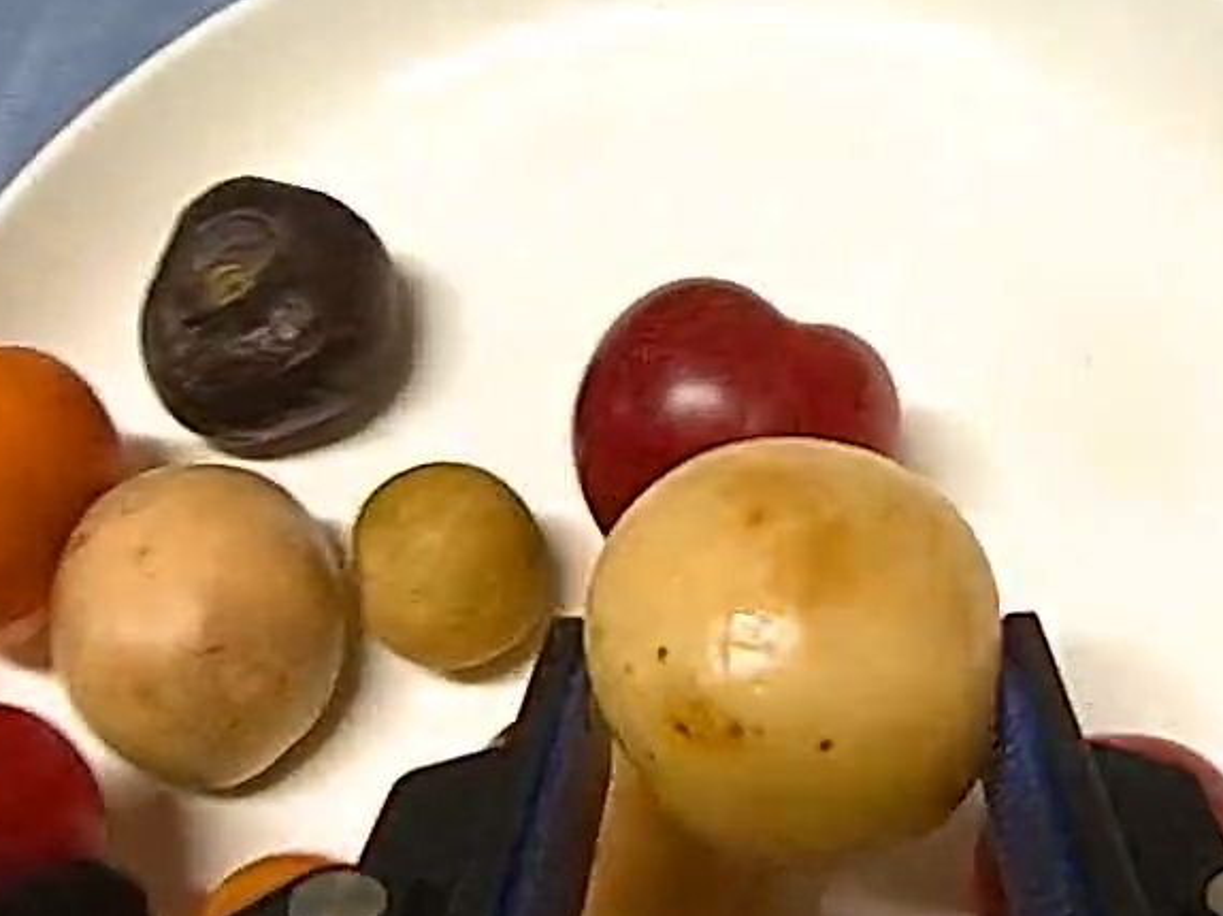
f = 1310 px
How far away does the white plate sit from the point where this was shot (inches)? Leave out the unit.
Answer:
7.4
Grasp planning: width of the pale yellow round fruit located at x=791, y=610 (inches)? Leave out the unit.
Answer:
1.3
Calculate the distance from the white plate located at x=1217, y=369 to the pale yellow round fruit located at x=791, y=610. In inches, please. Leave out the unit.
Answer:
4.4
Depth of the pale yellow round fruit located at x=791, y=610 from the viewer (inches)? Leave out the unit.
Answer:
3.9
